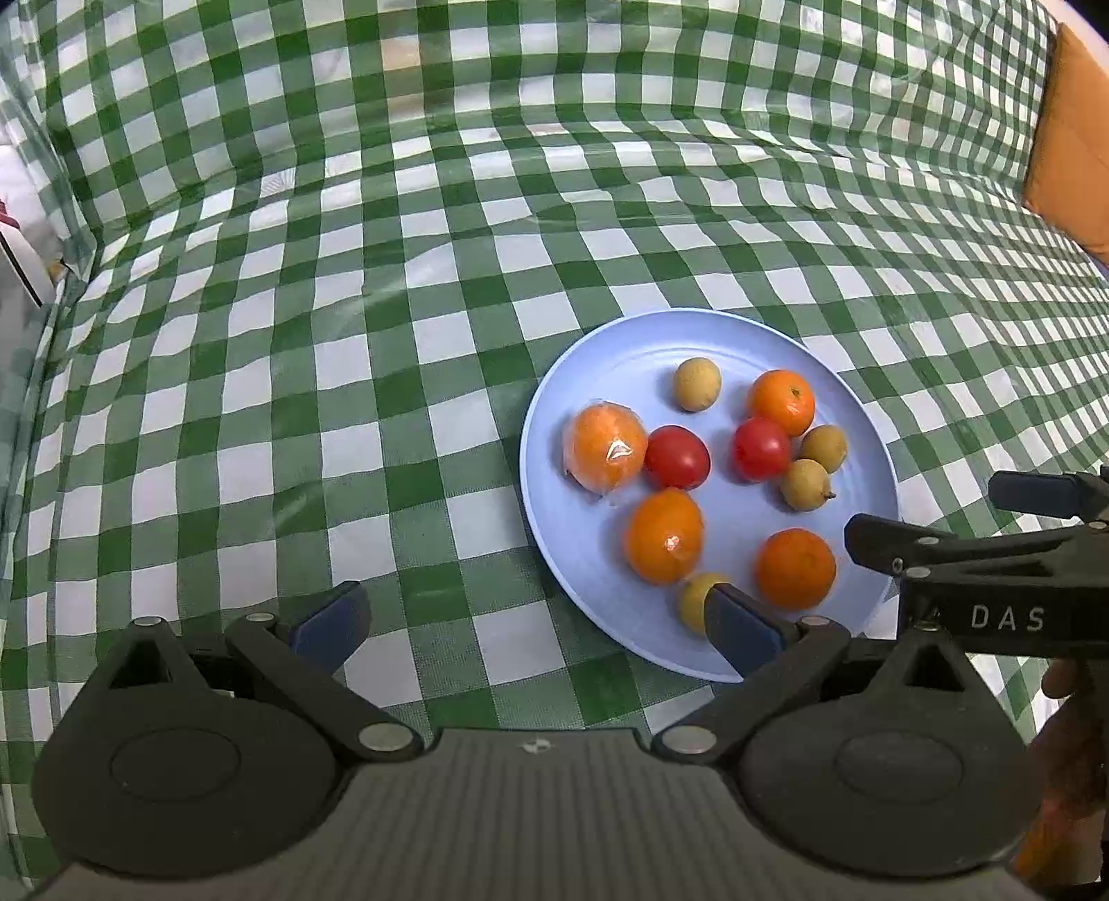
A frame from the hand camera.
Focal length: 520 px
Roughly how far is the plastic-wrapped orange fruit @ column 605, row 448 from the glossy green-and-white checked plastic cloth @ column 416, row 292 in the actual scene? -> Estimated: 16.0 cm.
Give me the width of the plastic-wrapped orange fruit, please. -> Best guess: 3.9 cm.
